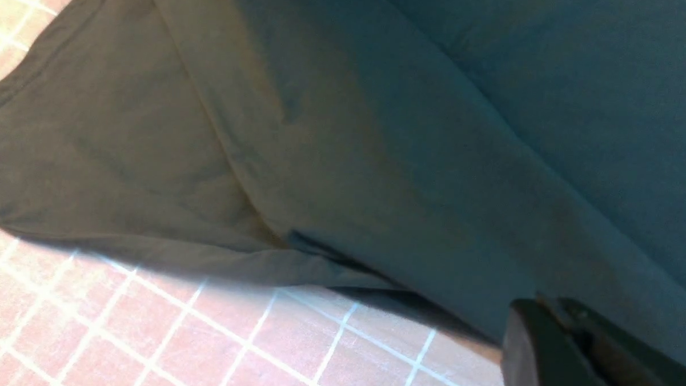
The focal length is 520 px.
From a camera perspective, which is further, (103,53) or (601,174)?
(103,53)

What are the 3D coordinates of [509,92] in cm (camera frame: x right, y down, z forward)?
(11.5, -7.0, 35.7)

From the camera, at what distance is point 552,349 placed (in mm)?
89

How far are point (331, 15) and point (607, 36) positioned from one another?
7.77 inches

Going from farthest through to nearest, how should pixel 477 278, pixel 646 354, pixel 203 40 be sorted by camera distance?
pixel 203 40
pixel 477 278
pixel 646 354

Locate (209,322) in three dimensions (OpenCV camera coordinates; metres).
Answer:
(-0.084, 0.081, 0.327)

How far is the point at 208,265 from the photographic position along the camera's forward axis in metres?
0.341

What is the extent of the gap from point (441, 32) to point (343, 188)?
141 millimetres

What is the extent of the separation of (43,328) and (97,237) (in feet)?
0.220

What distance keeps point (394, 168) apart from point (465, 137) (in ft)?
0.170

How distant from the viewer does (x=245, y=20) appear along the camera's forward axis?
414mm

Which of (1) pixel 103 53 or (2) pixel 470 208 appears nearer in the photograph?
(2) pixel 470 208

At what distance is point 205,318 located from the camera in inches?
12.95

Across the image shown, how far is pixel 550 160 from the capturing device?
33.1 centimetres

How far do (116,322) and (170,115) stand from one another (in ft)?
0.520

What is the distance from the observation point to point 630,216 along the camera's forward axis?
0.308 m

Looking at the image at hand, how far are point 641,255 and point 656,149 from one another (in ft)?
0.234

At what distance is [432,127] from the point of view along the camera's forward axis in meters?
0.355

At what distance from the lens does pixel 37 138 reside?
419mm

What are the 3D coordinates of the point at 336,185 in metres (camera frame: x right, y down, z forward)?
(-0.004, -0.005, 0.351)

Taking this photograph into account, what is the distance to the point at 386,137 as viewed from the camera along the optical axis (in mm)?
357

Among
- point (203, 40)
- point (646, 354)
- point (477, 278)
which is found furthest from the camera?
point (203, 40)
